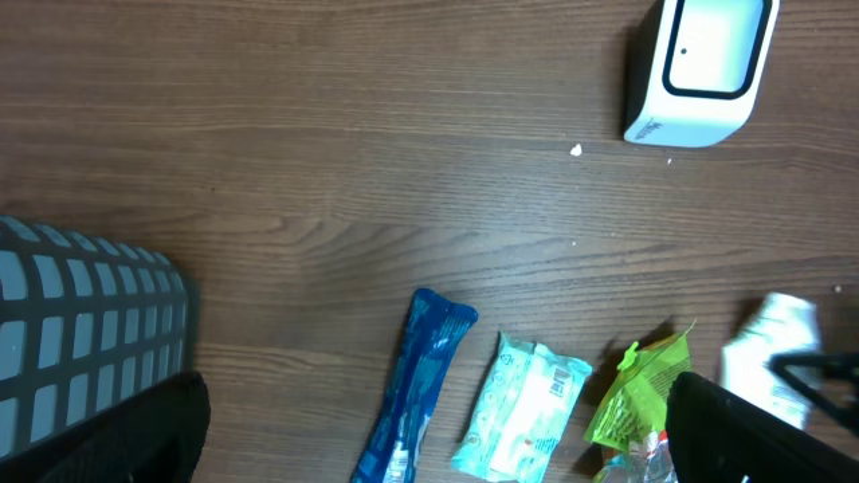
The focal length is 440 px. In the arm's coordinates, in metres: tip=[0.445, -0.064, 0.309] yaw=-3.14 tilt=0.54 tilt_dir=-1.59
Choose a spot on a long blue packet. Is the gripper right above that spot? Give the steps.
Long blue packet: pixel (443, 319)
Where the gripper would land: (425, 310)
Gap right in the image ≈ 0.016 m
Gap up in the image ≈ -0.008 m
Image right, in the arm's axes = (cos(yaw), sin(yaw)) = (cos(-3.14), sin(-3.14)) = (-1.000, -0.002)
Image up, in the arm's axes = (-sin(yaw), cos(yaw)) = (0.002, -1.000)
Move = gap right × image right + gap up × image up = 0.016 × (-1.000, -0.002) + (-0.008) × (0.002, -1.000) = (-0.016, 0.008) m
Target = tip + move = (0.445, -0.064) + (-0.016, 0.008) = (0.429, -0.056) m
Distance to move = √((-0.016)² + 0.008²) = 0.018 m
Lined up (within 0.02 m)? 0.018 < 0.02, so yes
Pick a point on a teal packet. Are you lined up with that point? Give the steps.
Teal packet: pixel (534, 381)
Where the gripper would land: (425, 310)
Gap right in the image ≈ 0.095 m
Gap up in the image ≈ -0.060 m
Image right, in the arm's axes = (cos(yaw), sin(yaw)) = (cos(-3.14), sin(-3.14)) = (-1.000, -0.002)
Image up, in the arm's axes = (-sin(yaw), cos(yaw)) = (0.002, -1.000)
Move = gap right × image right + gap up × image up = 0.095 × (-1.000, -0.002) + (-0.060) × (0.002, -1.000) = (-0.095, 0.060) m
Target = tip + move = (0.445, -0.064) + (-0.095, 0.060) = (0.350, -0.004) m
Distance to move = √((-0.095)² + 0.060²) = 0.112 m
Lined up (within 0.02 m)? 0.112 ≥ 0.02, so no
